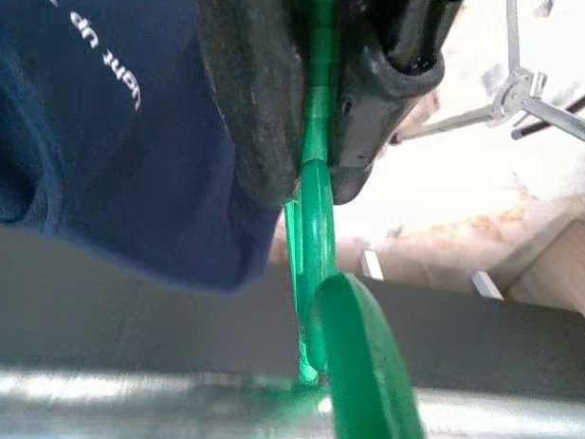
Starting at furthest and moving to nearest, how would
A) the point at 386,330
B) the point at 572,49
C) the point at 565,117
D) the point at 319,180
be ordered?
the point at 572,49
the point at 565,117
the point at 319,180
the point at 386,330

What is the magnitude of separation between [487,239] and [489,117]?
0.586 meters

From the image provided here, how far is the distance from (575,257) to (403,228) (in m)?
0.469

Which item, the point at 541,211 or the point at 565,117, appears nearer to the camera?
the point at 565,117

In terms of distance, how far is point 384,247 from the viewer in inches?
43.40

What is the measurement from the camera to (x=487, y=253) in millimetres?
1138

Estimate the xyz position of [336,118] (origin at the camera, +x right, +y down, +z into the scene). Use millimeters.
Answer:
(8, -18, 67)

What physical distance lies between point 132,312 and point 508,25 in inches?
29.79

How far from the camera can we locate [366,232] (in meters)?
1.062

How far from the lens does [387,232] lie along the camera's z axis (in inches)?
41.98

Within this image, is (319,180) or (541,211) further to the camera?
(541,211)

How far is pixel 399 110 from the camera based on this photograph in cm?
6.3

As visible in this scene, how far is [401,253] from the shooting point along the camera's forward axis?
1119 mm

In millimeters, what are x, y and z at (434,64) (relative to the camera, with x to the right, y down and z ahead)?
(23, -25, 60)

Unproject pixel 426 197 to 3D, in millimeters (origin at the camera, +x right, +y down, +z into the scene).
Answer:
(353, -58, 996)

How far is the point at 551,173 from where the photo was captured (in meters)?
0.969

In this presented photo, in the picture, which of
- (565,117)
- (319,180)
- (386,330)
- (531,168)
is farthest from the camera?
(531,168)

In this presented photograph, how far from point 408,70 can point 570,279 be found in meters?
1.211

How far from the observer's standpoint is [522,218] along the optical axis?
3.470 feet

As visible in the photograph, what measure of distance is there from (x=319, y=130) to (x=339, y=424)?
0.049 metres

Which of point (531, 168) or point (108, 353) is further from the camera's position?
point (531, 168)

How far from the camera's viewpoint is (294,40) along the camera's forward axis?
55 mm

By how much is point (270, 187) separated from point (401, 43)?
0.114 feet
